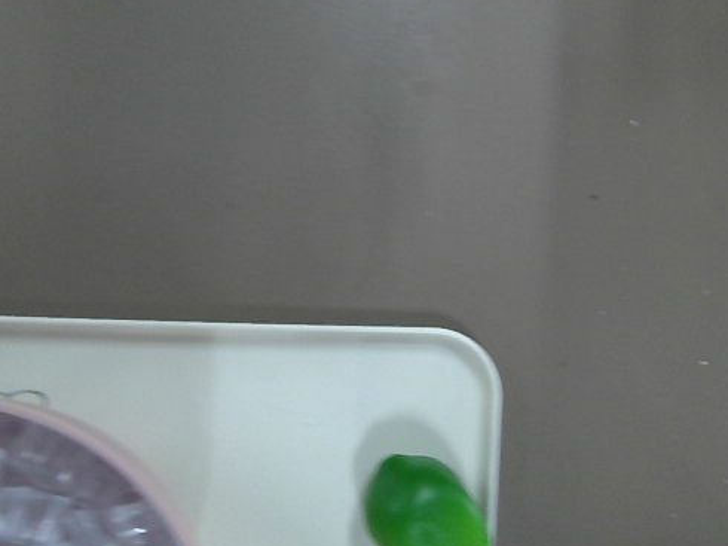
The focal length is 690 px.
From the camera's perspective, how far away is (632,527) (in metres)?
0.35

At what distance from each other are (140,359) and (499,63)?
23.6 centimetres

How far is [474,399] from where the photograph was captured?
34.6cm

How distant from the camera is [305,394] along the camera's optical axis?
33.7 centimetres

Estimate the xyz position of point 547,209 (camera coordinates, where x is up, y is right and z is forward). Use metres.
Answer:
(0.033, 0.095, 0.358)

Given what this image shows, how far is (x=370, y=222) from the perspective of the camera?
1.146ft

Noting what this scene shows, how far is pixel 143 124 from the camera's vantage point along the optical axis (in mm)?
342

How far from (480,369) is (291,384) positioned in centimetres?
9.5

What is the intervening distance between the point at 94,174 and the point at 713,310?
12.79 inches

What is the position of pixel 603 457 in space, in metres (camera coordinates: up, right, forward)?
(-0.095, 0.123, 0.352)

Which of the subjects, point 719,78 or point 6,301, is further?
point 719,78

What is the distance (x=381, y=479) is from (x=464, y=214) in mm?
138

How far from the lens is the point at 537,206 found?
35.7 centimetres

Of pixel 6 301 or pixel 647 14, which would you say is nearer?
pixel 6 301

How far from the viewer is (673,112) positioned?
0.37 m

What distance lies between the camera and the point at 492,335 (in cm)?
35.1

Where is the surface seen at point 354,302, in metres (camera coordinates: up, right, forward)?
(-0.015, -0.005, 0.346)

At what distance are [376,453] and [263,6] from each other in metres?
0.23

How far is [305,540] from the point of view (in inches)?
12.98

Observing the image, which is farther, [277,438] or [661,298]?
[661,298]

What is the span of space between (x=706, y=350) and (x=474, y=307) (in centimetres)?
12.5
